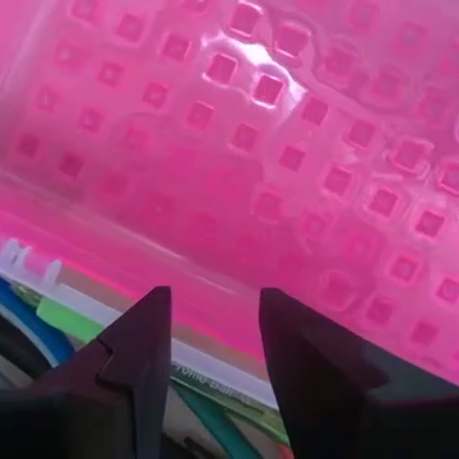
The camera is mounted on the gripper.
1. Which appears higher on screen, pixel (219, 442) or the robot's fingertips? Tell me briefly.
In the photo, the robot's fingertips appear higher than pixel (219, 442).
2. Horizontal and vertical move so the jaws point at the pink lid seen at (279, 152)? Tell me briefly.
You'd go 0.024 metres to the right and 0.032 metres up.
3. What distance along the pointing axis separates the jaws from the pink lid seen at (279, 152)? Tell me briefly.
Roughly 0.047 metres.
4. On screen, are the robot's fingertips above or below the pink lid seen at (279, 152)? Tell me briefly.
In the photo, the robot's fingertips are below the pink lid seen at (279, 152).
